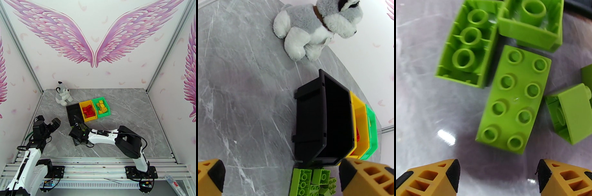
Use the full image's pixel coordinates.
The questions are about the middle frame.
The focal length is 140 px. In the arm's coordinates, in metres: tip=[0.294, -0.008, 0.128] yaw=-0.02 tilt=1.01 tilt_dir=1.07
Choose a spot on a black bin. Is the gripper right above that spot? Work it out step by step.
Black bin: at (309, 122)
Going straight down, the gripper lands at: (235, 157)
Error right in the image ~ 0.117 m
Error up in the image ~ 0.062 m
Image right, in the arm's axes = (cos(yaw), sin(yaw)) = (cos(-0.02), sin(-0.02)) = (1.000, -0.020)
Image up, in the arm's axes = (-sin(yaw), cos(yaw)) = (0.020, 1.000)
Move = error right * image right + error up * image up = 0.117 * (1.000, -0.020) + 0.062 * (0.020, 1.000) = (0.118, 0.060) m
New position = tip + move = (0.294, -0.008) + (0.118, 0.060) = (0.412, 0.052) m
Length of the move = sqrt(0.118**2 + 0.060**2) = 0.132 m
Lined up (within 0.02 m)? 0.132 >= 0.02, so no
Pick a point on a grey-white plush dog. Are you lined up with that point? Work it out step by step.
Grey-white plush dog: at (312, 28)
Going straight down, the gripper lands at: (235, 157)
Error right in the image ~ 0.099 m
Error up in the image ~ 0.253 m
Image right, in the arm's axes = (cos(yaw), sin(yaw)) = (cos(-0.02), sin(-0.02)) = (1.000, -0.020)
Image up, in the arm's axes = (-sin(yaw), cos(yaw)) = (0.020, 1.000)
Move = error right * image right + error up * image up = 0.099 * (1.000, -0.020) + 0.253 * (0.020, 1.000) = (0.104, 0.251) m
New position = tip + move = (0.294, -0.008) + (0.104, 0.251) = (0.398, 0.243) m
Length of the move = sqrt(0.104**2 + 0.251**2) = 0.272 m
Lined up (within 0.02 m)? 0.272 >= 0.02, so no
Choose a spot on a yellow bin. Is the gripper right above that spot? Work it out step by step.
Yellow bin: at (361, 129)
Going straight down, the gripper lands at: (235, 157)
Error right in the image ~ 0.342 m
Error up in the image ~ 0.060 m
Image right, in the arm's axes = (cos(yaw), sin(yaw)) = (cos(-0.02), sin(-0.02)) = (1.000, -0.020)
Image up, in the arm's axes = (-sin(yaw), cos(yaw)) = (0.020, 1.000)
Move = error right * image right + error up * image up = 0.342 * (1.000, -0.020) + 0.060 * (0.020, 1.000) = (0.343, 0.053) m
New position = tip + move = (0.294, -0.008) + (0.343, 0.053) = (0.637, 0.045) m
Length of the move = sqrt(0.343**2 + 0.053**2) = 0.347 m
Lined up (within 0.02 m)? 0.347 >= 0.02, so no
